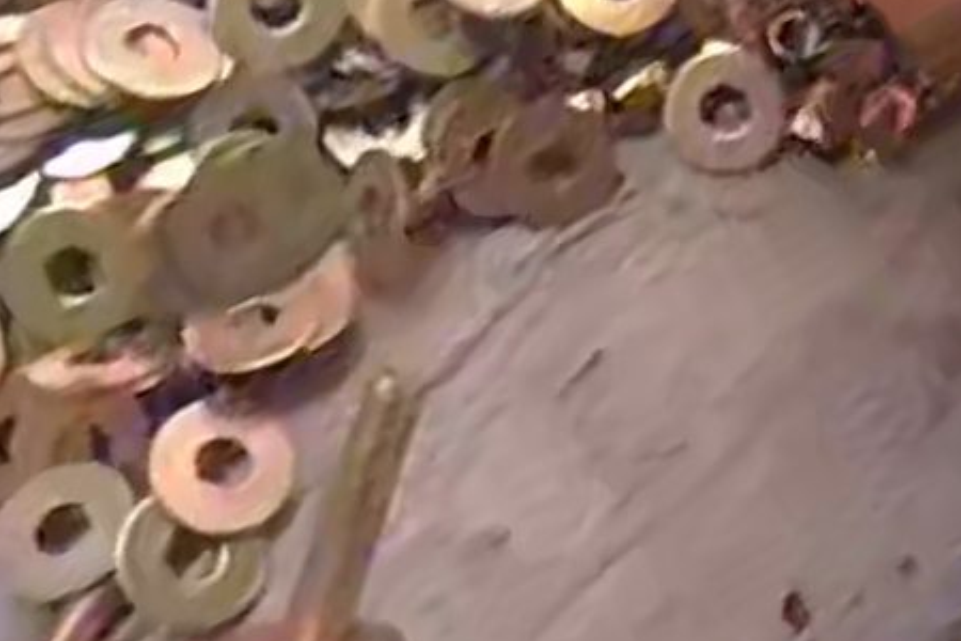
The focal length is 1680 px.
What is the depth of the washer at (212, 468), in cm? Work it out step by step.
Edges: (146, 468), (296, 468)
Actual size: about 2.2 cm
Apparent size = 296 - 146 = 150 px
Depth = focal length * actual size / apparent size = 1680 * 2.2 / 150 = 24.6 cm
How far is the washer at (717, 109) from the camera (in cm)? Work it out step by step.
Edges: (726, 43), (726, 176)
Actual size: about 2.3 cm
Apparent size = 176 - 43 = 133 px
Depth = focal length * actual size / apparent size = 1680 * 2.3 / 133 = 29.1 cm
